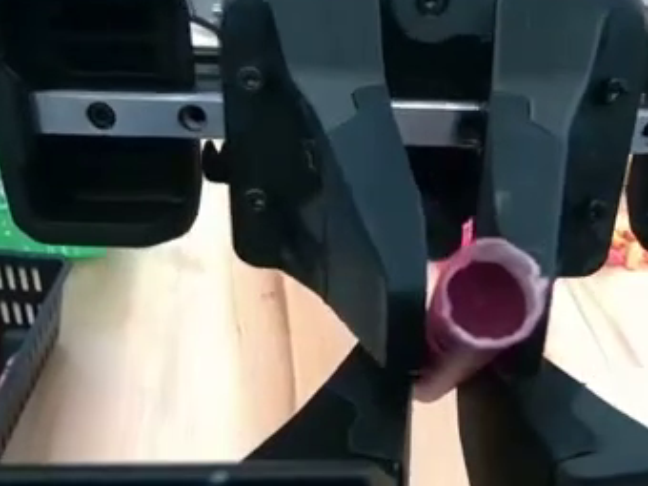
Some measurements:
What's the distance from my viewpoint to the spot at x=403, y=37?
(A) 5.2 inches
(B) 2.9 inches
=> A
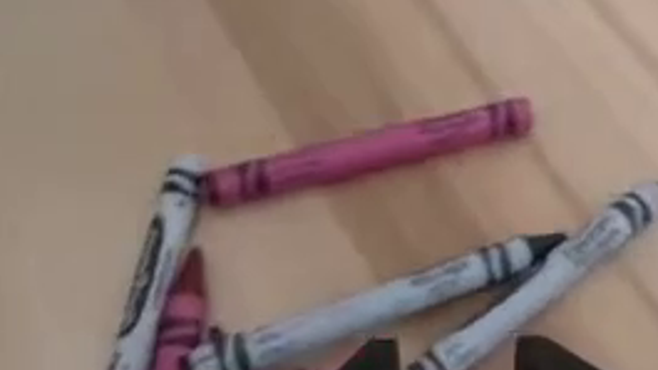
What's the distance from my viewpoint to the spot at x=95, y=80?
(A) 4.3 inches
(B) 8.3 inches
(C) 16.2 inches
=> B
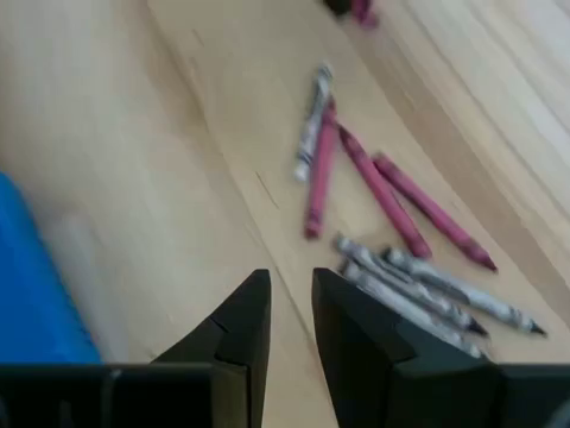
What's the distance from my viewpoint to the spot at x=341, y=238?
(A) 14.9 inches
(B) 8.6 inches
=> B
